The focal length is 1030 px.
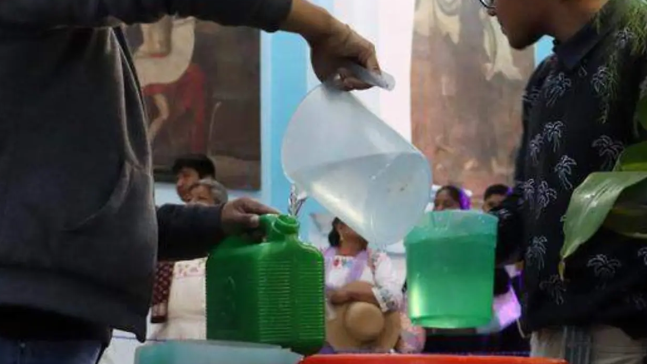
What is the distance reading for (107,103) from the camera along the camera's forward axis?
1199 mm

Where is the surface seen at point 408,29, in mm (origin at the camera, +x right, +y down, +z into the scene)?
(597, -1069, 7204)

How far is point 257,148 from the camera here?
6.32m

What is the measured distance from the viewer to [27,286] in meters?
1.10

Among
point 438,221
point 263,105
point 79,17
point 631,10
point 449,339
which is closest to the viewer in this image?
point 79,17

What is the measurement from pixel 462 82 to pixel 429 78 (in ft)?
1.58

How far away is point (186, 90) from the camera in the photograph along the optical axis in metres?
6.05

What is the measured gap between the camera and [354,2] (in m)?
6.82

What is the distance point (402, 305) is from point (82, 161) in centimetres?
390

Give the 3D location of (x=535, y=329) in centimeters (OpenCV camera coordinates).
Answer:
(32, 22, 156)

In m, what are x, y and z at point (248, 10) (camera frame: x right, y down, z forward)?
(-0.08, -0.18, 1.07)

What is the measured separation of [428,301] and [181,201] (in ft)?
10.2

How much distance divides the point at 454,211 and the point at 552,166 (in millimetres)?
670

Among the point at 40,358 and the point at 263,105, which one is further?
the point at 263,105

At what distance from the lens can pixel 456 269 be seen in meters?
2.22

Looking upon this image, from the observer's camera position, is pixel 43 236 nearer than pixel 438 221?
Yes

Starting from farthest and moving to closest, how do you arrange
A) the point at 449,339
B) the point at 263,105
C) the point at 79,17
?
the point at 263,105 > the point at 449,339 > the point at 79,17

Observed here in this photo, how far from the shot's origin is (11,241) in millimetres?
1104

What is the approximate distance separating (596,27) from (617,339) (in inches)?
18.3

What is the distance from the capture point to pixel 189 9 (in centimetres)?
106

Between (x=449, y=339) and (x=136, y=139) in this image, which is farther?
(x=449, y=339)

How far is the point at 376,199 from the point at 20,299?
63 cm

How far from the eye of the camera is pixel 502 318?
181 inches
